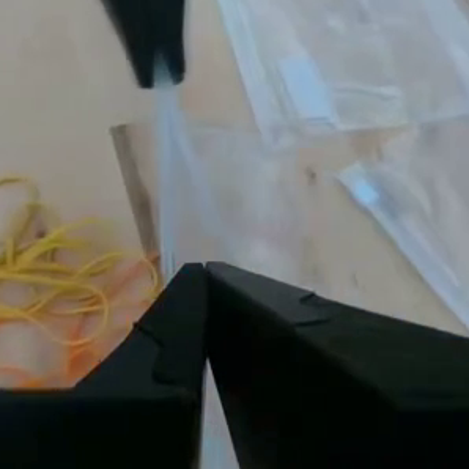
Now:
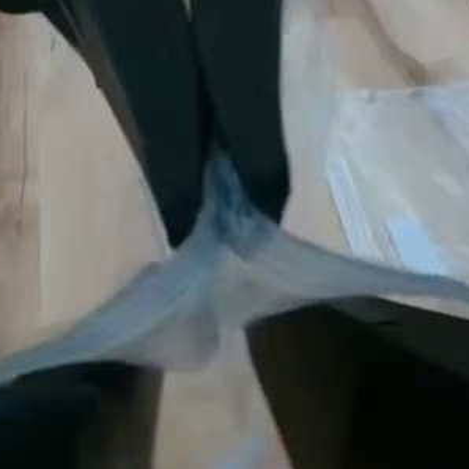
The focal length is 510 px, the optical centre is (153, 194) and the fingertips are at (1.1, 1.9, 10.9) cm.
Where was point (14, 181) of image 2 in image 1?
out of view
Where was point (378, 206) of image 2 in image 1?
[271, 48]
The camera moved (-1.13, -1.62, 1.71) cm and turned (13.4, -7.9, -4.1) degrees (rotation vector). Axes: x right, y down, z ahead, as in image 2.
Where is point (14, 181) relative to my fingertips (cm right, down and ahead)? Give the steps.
Same point in image 1: out of view, so can't triangulate
Depth by eye ≈ 33.1 cm
Right of the camera = (x − centre x) × depth ÷ focal length = (14 − 153) × 33.1 ÷ 510 = -9.0 cm
Down from the camera = (y − centre y) × depth ÷ focal length = (181 − 194) × 33.1 ÷ 510 = -0.8 cm
From the fingertips = (right, down, depth) − fingertips = (-9.0, -0.8, 33.1) − (1.1, 1.9, 10.9) = (-10.1, -2.7, 22.2) cm
Would the fingertips close on that exact spot? no
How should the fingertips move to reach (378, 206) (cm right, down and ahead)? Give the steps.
Same point in image 1: (271, 48)
Lens distortion: small
With the camera's turn undone = (271, 48) rotated by (-13.4, 7.9, 4.1) degrees = (348, 179)
Disparity in x = 348 − 378 = -30 px
Pixels from centre = 348 − 153 = 195 px
Depth = (focal length × move right − pixels from centre × move ahead) ÷ disparity = (510 × (-1.13) − 195 × 1.71) ÷ (-30) = (-576.3 − 333.45) ÷ (-30) = -909.75 ÷ (-30) = 30.3 cm
Right of the camera = (x − centre x) × depth ÷ focal length = (378 − 153) × 30.3 ÷ 510 = 13.4 cm
Down from the camera = (y − centre y) × depth ÷ focal length = (206 − 194) × 30.3 ÷ 510 = 0.7 cm
From the fingertips = (right, down, depth) − fingertips = (13.4, 0.7, 30.3) − (1.1, 1.9, 10.9) = (12.3, -1.2, 19.4) cm
Would the fingertips close on that exact spot? no
